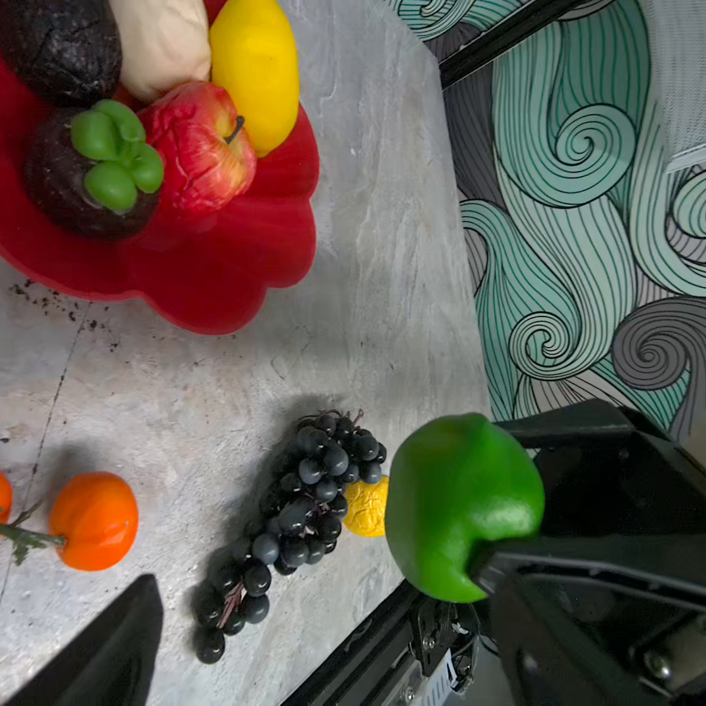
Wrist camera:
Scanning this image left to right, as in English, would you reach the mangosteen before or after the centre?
Before.
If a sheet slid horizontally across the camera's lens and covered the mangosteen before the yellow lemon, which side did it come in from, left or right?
Left.
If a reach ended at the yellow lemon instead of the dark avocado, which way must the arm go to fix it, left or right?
Left.
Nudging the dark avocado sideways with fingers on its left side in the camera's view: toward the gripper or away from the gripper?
Toward the gripper.
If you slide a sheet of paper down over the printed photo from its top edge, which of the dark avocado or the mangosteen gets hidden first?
The dark avocado.
